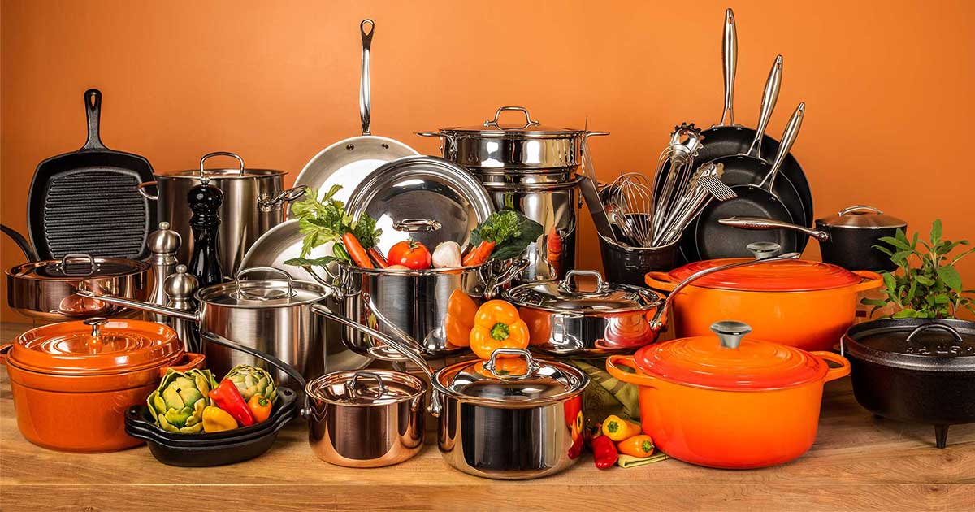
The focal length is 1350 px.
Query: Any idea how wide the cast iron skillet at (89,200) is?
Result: Around 26 cm.
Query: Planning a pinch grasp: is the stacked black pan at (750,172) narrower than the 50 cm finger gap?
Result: Yes.
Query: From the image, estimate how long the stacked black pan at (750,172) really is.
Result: Around 47 cm.
